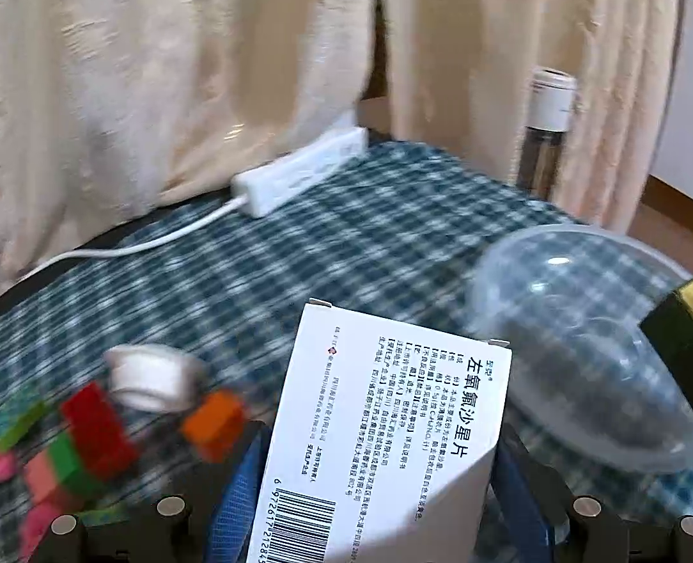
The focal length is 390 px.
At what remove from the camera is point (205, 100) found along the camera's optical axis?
1.340 ft

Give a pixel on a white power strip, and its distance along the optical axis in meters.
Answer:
(300, 172), 0.420 meters

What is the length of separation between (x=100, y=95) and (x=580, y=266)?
1.492 feet

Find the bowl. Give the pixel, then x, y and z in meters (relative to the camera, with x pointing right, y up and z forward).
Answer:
(587, 351), at (0.170, -0.046, 0.238)

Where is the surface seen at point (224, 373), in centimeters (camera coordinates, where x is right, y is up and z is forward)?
(-8.2, -6.0, 25.0)

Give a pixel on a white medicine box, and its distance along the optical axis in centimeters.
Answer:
[376, 466], 9.4 centimeters

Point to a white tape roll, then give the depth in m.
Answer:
[153, 377], 0.195 m

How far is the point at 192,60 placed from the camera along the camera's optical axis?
342 mm

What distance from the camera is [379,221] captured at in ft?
1.234

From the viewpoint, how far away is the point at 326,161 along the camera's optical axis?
1.467 feet

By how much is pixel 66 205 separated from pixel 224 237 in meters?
0.192

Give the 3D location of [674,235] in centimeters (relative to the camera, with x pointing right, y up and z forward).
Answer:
(183.6, 32.1, 165.4)

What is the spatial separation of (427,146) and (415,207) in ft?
0.489

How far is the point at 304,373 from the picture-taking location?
0.350ft

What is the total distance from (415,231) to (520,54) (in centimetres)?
33.3

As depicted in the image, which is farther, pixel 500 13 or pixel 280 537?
pixel 500 13

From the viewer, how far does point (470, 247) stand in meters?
0.335

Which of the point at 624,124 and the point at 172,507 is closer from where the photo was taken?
the point at 172,507

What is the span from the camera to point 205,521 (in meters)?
0.065

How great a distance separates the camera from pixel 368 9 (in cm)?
36.4

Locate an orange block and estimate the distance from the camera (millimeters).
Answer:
(217, 425), 186 millimeters

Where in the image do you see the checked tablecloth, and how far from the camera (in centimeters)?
(312, 249), 34.7 centimeters
